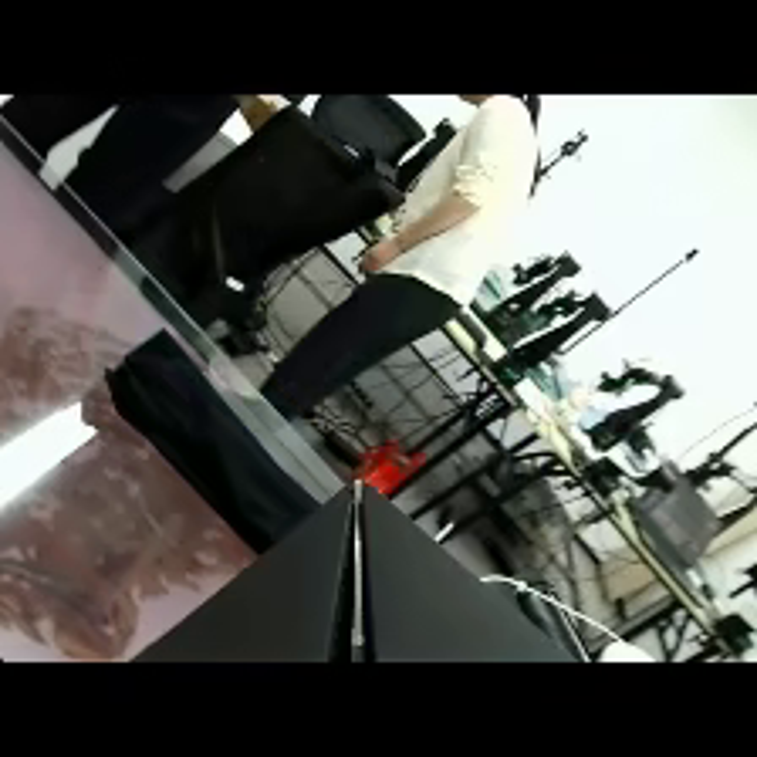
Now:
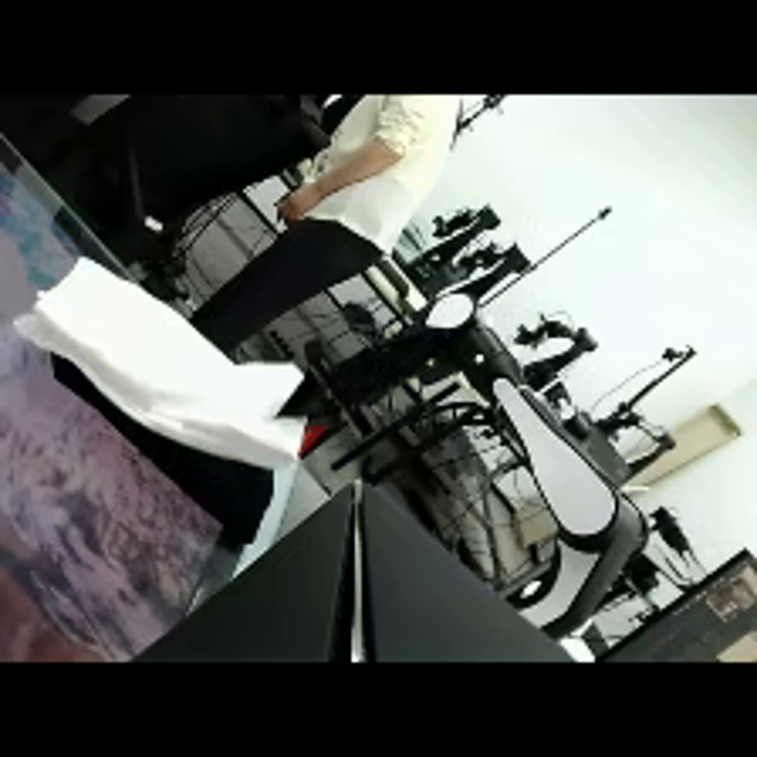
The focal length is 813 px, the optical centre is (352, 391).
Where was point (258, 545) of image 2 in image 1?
hidden
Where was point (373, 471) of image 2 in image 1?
[451, 522]
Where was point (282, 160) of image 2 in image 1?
[357, 218]
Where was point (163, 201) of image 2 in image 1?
[245, 260]
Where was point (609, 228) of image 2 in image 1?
[696, 269]
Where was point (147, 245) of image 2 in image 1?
[229, 303]
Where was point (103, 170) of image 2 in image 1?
[187, 233]
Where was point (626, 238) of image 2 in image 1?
[713, 283]
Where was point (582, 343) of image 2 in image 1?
[669, 390]
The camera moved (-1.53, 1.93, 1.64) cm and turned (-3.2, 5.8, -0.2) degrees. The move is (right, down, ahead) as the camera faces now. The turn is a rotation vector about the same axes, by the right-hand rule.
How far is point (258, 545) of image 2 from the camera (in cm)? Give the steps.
Same point in image 1: hidden, so can't triangulate
Depth ≈ 104.1 cm
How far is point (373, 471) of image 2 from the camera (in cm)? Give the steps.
Same point in image 1: (451, 522)
Lens distortion: small
With the camera's turn undone = (451, 522) rotated by (3.2, -5.8, 0.2) degrees = (367, 475)
Disparity in x = 367 − 373 = -6 px, too small to triangulate
Depth ≈ 361.8 cm
